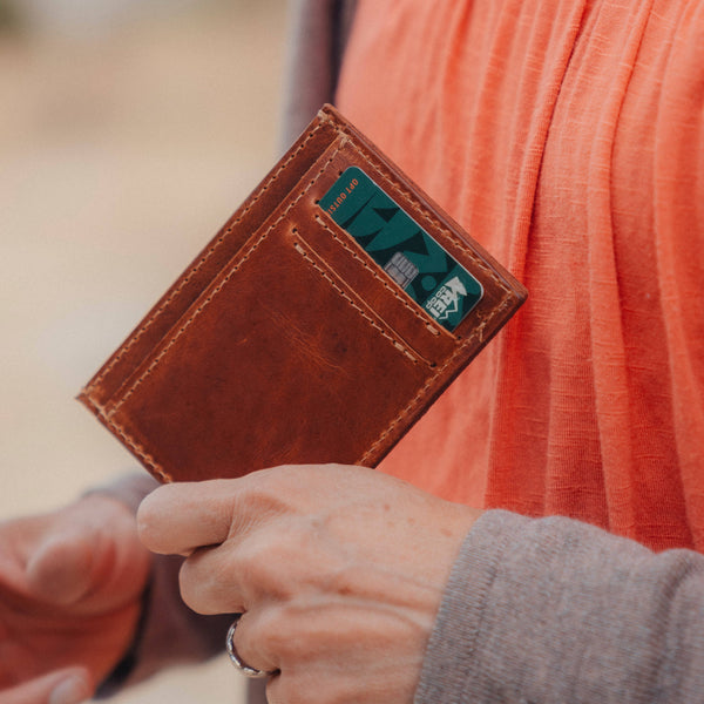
10 cm: is the card holder wallet at <300, 324> wider than that?
Answer:
No.
Please report the distance between the lens and the silver ring at <237, 658>. Give it in cm. Number only.
Answer:
30.8
Along its longest axis, how long is the card holder wallet at <300, 324>? Give it in cm. Number only.
Answer:
11.7
depth of the teal card
Give it in cm. Number only.
Answer:
31.6
In the actual world, the teal card at <401, 248> is how far from the card holder wallet at <300, 324>? Give it in cm. Number only.
Answer:
3.7
